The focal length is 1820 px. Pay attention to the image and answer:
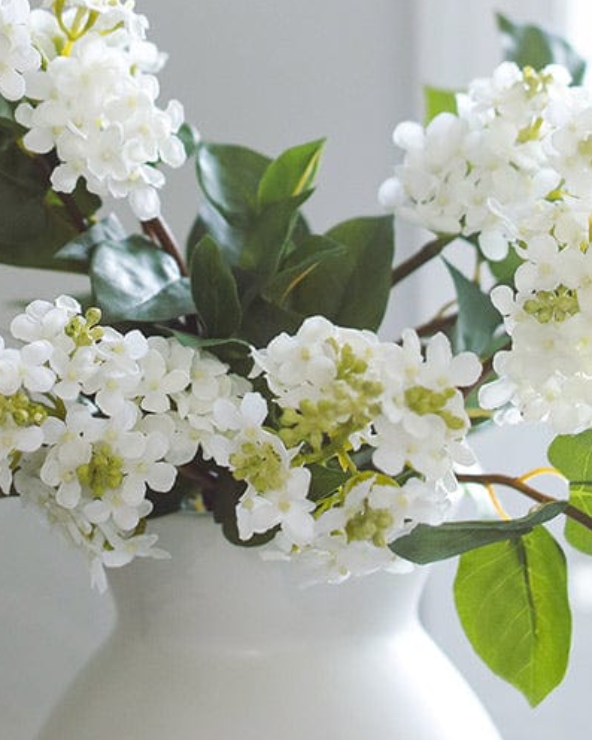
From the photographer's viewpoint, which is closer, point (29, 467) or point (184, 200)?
point (29, 467)

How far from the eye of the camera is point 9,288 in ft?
3.97

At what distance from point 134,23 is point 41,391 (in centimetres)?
16

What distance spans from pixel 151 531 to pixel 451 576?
47 centimetres

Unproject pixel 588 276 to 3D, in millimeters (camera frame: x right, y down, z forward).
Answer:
(106, -34, 670)

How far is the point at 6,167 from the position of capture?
780mm

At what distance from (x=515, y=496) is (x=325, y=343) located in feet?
1.32

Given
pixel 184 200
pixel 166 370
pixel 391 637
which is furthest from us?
pixel 184 200

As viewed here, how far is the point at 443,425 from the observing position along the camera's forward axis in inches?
26.6

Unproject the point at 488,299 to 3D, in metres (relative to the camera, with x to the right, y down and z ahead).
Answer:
(0.08, -0.03, 0.81)

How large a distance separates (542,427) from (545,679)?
0.48m

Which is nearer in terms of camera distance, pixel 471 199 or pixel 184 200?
pixel 471 199

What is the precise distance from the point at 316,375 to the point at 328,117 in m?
0.55

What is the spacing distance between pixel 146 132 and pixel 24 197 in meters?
0.10

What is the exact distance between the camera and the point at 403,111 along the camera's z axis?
119 centimetres

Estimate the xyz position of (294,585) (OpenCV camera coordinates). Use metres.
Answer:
(0.00, 0.10, 0.80)

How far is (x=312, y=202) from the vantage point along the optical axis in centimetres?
120

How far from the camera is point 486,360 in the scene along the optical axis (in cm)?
82

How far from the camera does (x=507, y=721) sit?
119cm

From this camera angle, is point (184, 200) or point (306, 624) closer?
point (306, 624)

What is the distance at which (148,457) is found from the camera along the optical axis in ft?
2.30

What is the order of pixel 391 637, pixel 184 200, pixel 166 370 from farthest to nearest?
pixel 184 200, pixel 391 637, pixel 166 370

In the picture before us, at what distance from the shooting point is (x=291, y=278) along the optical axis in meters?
0.77
